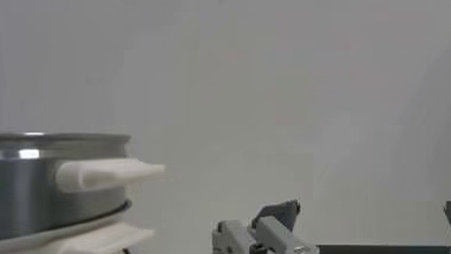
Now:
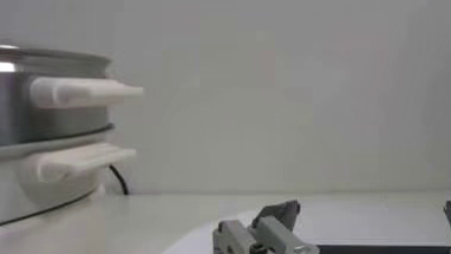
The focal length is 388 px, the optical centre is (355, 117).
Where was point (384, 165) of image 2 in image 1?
[396, 233]
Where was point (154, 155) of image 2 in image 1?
[161, 226]
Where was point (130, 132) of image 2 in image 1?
[141, 208]
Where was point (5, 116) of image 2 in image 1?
[30, 203]
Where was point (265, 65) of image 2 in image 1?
[276, 133]
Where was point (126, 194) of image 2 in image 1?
out of view
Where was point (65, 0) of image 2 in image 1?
[84, 73]
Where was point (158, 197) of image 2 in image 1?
out of view
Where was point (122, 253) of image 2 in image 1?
out of view
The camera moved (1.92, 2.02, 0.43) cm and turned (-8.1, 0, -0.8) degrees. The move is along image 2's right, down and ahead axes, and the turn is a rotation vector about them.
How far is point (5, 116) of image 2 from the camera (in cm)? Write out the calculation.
Same point in image 1: (30, 203)
Lens distortion: small
Corrected for the turn = (30, 203) rotated by (8.1, 0, 0.8) degrees = (36, 142)
Parallax in x = 36 - 5 = 31 px
Pixels from centre = 36 - 355 = -319 px
Depth = (focal length * move right - pixels from centre * move ahead) / parallax = (388 * 1.92 - (-319) * 0.43) / 31 = (744.96 - (-137.17)) / 31 = 882.13 / 31 = 28.5 cm
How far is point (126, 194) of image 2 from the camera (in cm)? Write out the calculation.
Same point in image 1: out of view, so can't triangulate
Estimated depth: about 67.8 cm
